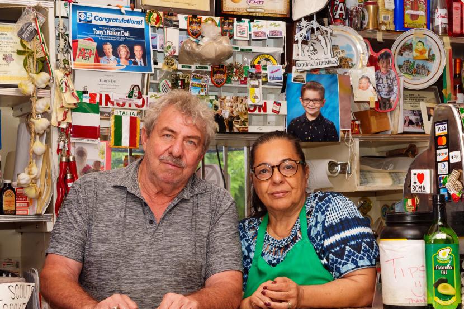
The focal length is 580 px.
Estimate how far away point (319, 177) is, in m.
3.336
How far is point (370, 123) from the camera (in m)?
3.471
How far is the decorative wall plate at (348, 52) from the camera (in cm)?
340.2
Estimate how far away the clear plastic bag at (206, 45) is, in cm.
306.6
